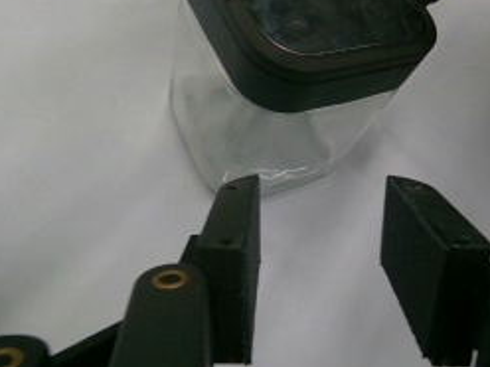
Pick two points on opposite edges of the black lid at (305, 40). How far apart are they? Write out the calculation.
True size ≈ 7.4 cm
Edge pixels: (210, 40), (433, 40)
Apparent size = 433 - 210 = 223 px
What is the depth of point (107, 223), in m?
0.169
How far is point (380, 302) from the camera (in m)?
0.189
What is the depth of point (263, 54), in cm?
11.9
